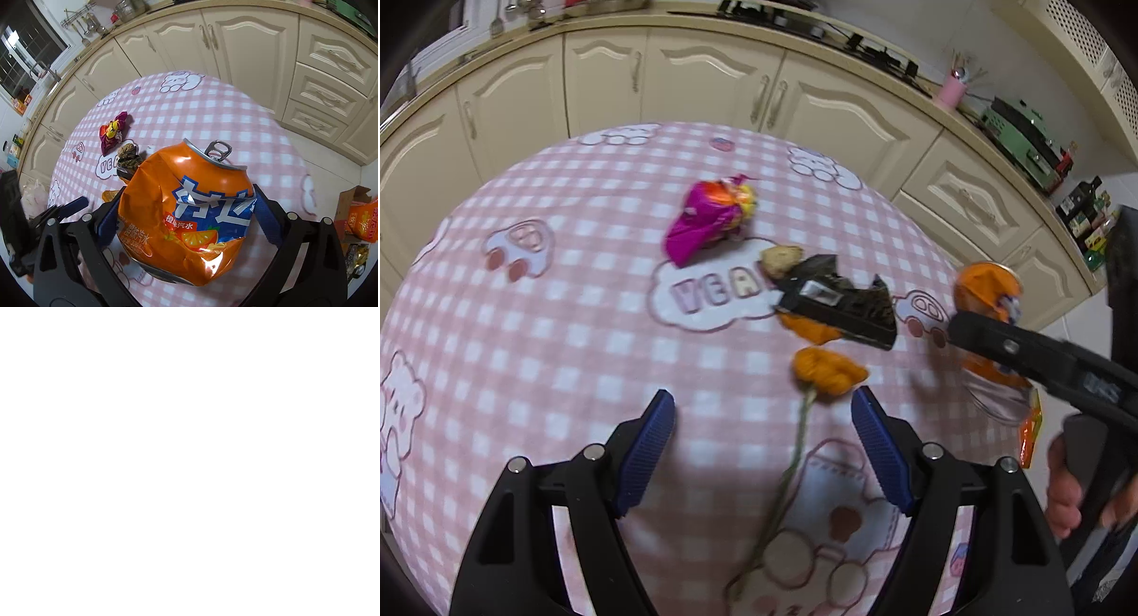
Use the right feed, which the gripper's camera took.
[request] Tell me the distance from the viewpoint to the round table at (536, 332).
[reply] 123 millimeters
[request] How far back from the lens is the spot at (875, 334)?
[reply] 168 millimeters
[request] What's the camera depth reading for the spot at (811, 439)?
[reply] 137 millimeters
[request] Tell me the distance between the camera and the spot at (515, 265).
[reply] 134 millimeters
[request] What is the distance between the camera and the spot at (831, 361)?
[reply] 144 millimeters
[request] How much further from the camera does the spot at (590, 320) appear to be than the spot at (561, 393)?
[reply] 21 millimeters
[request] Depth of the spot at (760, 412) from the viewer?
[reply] 138 millimeters
